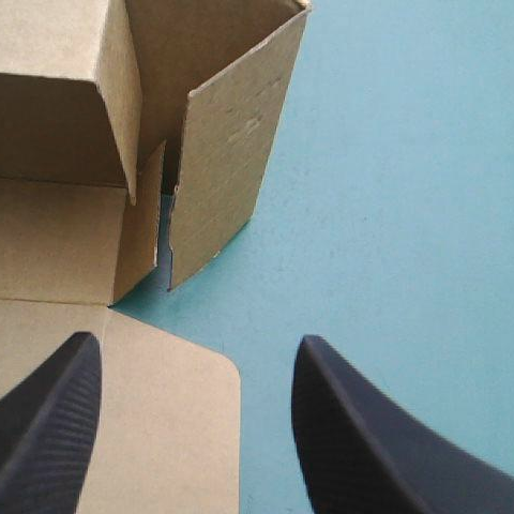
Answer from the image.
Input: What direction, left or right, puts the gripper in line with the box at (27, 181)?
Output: Easy: left.
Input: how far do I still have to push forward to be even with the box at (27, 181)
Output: About 303 millimetres along the axis.
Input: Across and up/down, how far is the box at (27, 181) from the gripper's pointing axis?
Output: It's 132 millimetres to the left and 38 millimetres down in the gripper's frame.
